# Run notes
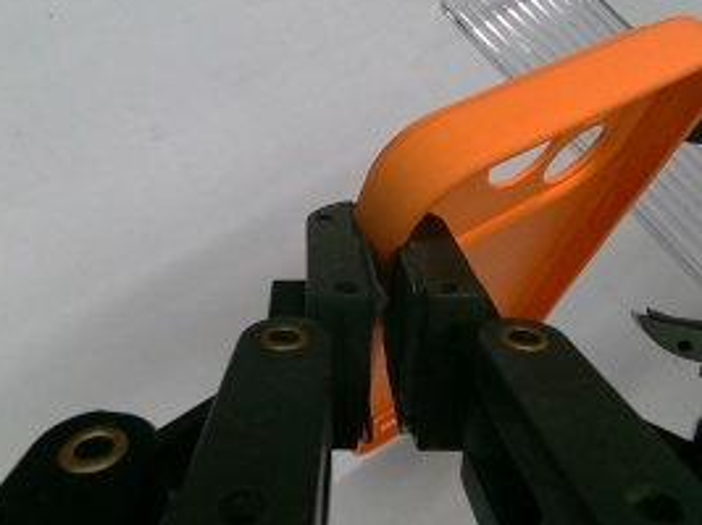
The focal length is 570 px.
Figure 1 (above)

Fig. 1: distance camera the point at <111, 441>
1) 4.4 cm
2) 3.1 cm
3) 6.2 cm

3

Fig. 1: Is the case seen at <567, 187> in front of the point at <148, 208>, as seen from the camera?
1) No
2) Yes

2

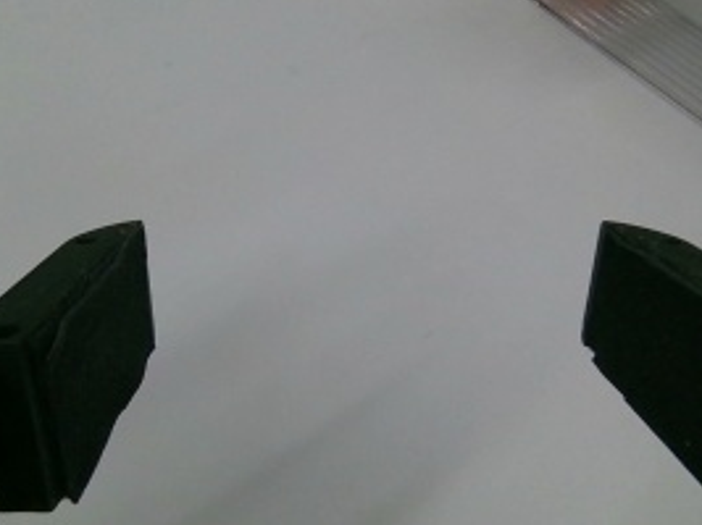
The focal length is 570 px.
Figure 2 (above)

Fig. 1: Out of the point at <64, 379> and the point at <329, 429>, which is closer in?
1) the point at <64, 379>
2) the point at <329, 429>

2

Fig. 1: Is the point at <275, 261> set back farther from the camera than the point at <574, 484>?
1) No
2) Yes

2

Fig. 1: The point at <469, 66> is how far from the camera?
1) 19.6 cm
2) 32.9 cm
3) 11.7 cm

2

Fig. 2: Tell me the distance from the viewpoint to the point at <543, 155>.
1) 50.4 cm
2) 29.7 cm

2

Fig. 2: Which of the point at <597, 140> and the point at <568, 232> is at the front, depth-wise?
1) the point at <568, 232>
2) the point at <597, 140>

1

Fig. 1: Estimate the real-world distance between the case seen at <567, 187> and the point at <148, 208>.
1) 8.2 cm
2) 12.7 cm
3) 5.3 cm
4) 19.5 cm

4

